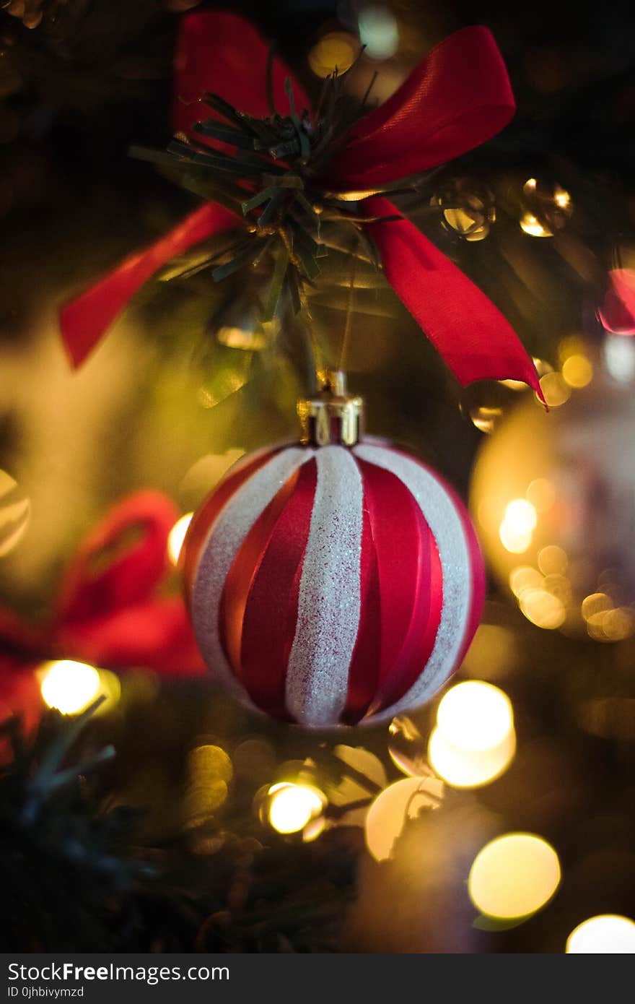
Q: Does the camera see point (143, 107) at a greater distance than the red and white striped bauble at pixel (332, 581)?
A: yes
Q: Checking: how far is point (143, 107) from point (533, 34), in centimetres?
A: It comes to 9.8 centimetres.
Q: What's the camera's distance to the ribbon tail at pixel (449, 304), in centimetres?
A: It's about 20.7 centimetres away.
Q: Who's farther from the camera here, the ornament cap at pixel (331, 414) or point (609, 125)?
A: Point (609, 125) is farther.
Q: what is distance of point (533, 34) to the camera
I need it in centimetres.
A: Roughly 26.0 centimetres.
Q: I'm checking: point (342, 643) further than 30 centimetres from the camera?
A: no
